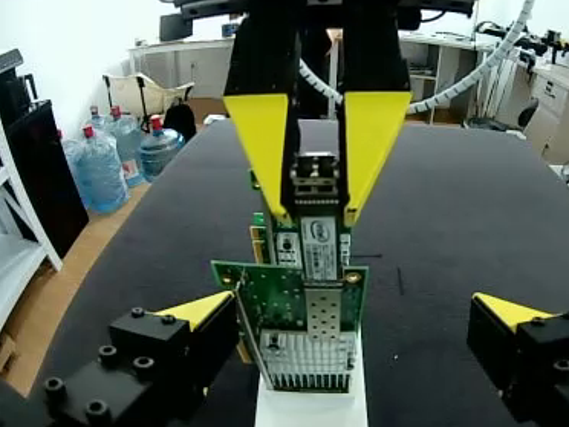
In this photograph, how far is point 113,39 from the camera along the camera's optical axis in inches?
80.42

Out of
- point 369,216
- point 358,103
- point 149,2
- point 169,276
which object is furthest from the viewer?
point 149,2

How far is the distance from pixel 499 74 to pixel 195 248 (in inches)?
96.84

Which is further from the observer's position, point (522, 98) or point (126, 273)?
point (522, 98)

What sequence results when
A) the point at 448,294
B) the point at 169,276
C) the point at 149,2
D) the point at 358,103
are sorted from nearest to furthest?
the point at 358,103, the point at 448,294, the point at 169,276, the point at 149,2

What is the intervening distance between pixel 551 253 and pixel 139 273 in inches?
19.10

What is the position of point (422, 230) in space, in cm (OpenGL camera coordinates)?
(16.3, -2.2, -35.7)

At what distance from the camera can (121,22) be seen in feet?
6.772

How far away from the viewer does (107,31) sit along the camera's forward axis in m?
1.945

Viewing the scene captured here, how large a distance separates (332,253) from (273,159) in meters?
0.041

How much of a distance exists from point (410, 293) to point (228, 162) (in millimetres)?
347

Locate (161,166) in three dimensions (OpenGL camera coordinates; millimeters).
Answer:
(-631, 221, -1537)

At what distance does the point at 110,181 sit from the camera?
5.318 ft

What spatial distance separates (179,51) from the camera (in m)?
2.847

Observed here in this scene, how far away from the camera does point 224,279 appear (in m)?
0.139

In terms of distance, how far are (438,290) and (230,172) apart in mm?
338

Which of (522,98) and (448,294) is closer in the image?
(448,294)

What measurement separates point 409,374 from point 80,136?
1.973m

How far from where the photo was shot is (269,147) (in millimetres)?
112

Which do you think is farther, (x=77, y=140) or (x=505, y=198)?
(x=77, y=140)

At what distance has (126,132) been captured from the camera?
169.7 cm

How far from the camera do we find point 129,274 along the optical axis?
32.8cm

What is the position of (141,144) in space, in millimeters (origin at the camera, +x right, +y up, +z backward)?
(-759, 331, -1538)
